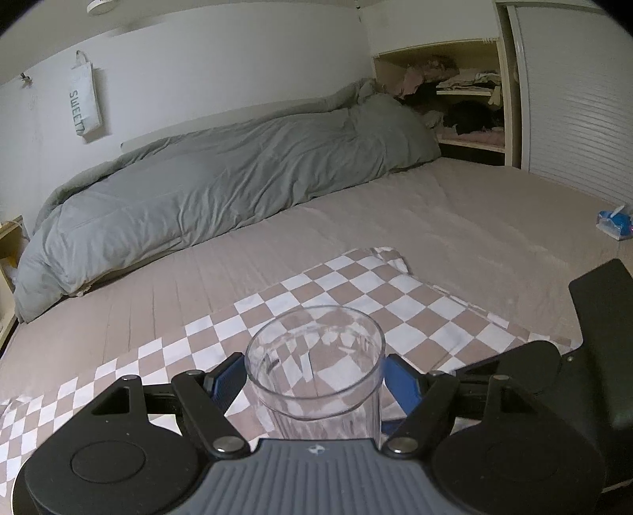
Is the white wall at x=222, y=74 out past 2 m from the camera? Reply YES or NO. NO
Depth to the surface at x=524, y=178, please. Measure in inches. 35.2
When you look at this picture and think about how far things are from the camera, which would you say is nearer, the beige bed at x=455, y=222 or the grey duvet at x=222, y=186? beige bed
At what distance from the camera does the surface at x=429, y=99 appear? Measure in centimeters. 128.5
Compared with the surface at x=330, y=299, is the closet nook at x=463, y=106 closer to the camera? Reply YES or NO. NO
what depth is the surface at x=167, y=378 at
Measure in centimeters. 31.2
